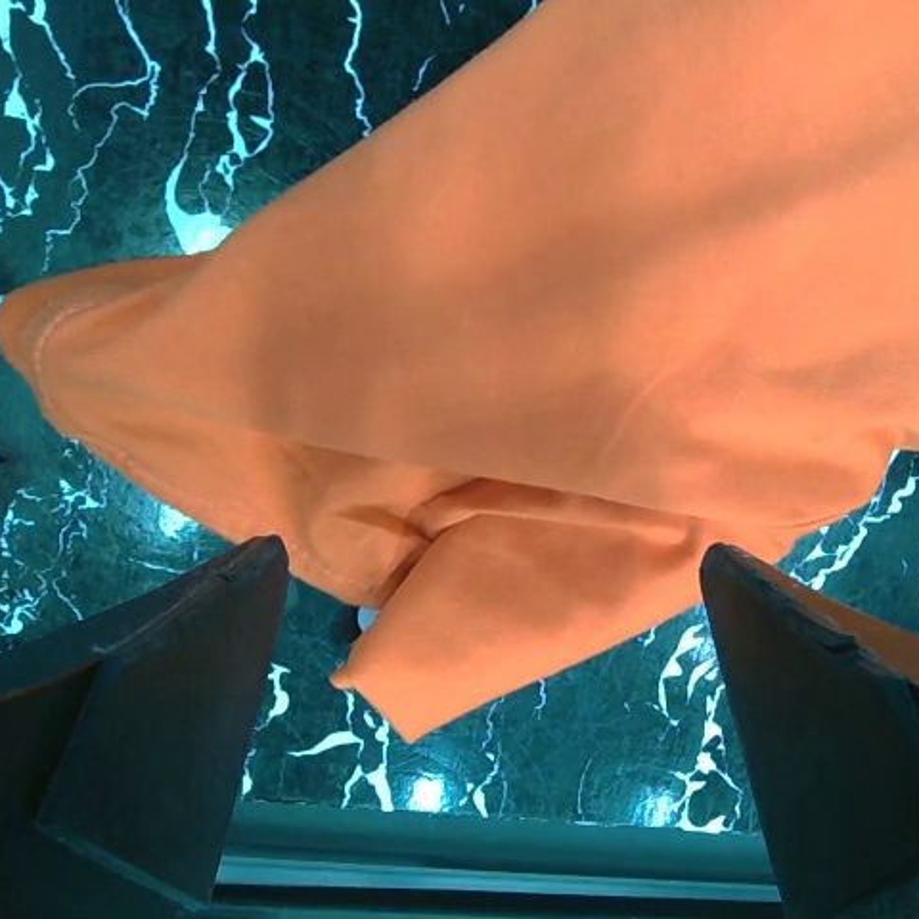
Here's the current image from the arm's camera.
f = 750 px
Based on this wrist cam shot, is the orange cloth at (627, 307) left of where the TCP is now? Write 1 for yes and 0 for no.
0
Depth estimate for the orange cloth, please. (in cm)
17.2 cm
